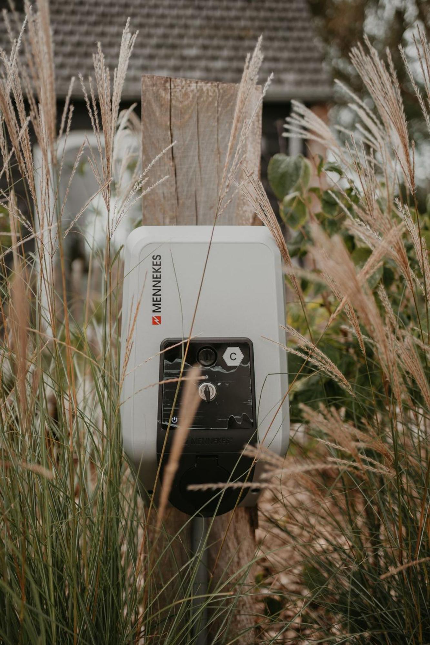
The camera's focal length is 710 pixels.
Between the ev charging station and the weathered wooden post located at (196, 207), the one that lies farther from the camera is the weathered wooden post.
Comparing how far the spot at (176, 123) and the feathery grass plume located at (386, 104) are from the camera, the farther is the spot at (176, 123).
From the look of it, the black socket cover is 0.83 m from the camera.
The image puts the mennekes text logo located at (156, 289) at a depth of 0.87 m.
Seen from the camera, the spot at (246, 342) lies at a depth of 0.85 m.
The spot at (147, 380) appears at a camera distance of 0.85 m.
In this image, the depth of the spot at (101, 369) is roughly 0.86 m.
